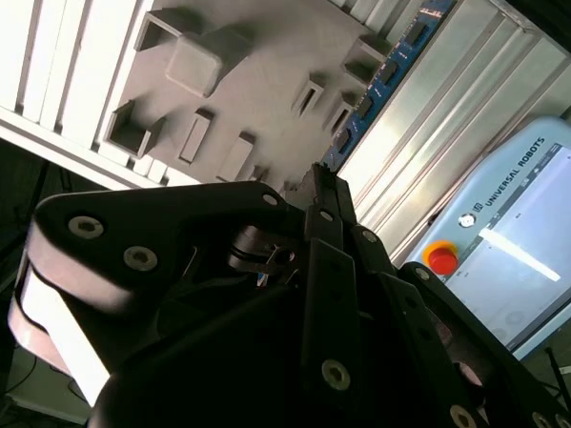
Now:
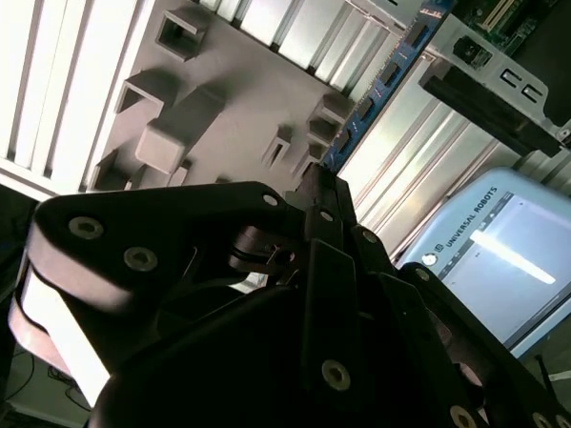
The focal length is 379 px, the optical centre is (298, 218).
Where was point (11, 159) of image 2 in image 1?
[19, 113]
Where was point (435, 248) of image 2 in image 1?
[473, 207]
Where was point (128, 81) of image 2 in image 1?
[150, 13]
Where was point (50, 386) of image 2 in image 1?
[52, 378]
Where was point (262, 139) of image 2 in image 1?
[291, 87]
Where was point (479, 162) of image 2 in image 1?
[522, 113]
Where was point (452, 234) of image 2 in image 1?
[493, 191]
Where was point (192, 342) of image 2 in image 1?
on the gripper
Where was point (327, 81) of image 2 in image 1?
[363, 21]
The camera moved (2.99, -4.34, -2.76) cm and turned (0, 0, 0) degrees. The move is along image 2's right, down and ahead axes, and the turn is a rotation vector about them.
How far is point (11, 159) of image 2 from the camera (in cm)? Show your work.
In image 1: (19, 113)
Lens distortion: small
With the camera's turn undone = (19, 113) rotated by (0, 0, 0) degrees = (19, 113)
Parallax in y = 113 - 159 = -46 px
Pixels from centre = 113 - 218 = -105 px
Depth = (focal length · move down - pixels from centre · move ahead) / parallax = (379 · (-4.34) - (-105) · (-2.76)) / (-46) = (-1644.86 - 289.8) / (-46) = -1934.66 / (-46) = 42.1 cm
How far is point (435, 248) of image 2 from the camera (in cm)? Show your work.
In image 1: (473, 207)
Lens distortion: small
With the camera's turn undone = (473, 207) rotated by (0, 0, 0) degrees = (473, 207)
Parallax in y = 207 - 248 = -41 px
Pixels from centre = 207 - 218 = -11 px
Depth = (focal length · move down - pixels from centre · move ahead) / parallax = (379 · (-4.34) - (-11) · (-2.76)) / (-41) = (-1644.86 - 30.36) / (-41) = -1675.22 / (-41) = 40.9 cm
